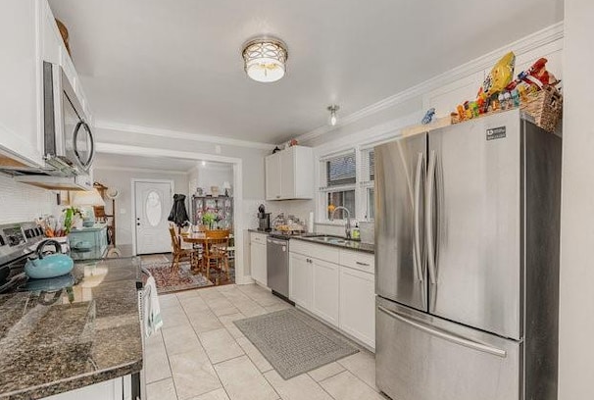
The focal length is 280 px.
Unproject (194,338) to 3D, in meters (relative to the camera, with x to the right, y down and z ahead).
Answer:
(-0.99, 1.35, 2.65)

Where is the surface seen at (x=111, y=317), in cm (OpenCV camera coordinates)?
(-62, 39, 91)

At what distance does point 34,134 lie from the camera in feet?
3.33

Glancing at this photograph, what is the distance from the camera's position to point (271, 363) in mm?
2229

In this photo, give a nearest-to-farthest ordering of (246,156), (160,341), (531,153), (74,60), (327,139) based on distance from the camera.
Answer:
(531,153), (74,60), (160,341), (327,139), (246,156)

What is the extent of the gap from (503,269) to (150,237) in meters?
8.17

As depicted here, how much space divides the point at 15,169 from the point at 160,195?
6.92 metres

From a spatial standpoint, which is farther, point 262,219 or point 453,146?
point 262,219

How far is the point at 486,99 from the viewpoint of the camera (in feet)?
5.54

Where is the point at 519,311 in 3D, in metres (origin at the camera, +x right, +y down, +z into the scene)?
(1.03, 0.52, 1.27)

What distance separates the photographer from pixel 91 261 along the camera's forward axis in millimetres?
1952

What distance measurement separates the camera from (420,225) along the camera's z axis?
5.26 feet

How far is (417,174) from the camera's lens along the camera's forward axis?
5.38 feet

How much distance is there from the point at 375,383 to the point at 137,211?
7.55 metres

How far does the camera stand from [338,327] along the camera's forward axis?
269 cm

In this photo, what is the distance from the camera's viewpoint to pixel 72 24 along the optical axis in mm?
1734

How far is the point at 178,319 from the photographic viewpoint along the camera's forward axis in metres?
3.11

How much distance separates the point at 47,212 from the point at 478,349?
3312mm

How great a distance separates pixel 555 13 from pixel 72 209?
403cm

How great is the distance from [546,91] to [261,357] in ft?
8.61

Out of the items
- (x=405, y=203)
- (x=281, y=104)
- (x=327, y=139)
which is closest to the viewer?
(x=405, y=203)

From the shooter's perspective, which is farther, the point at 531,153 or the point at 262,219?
the point at 262,219
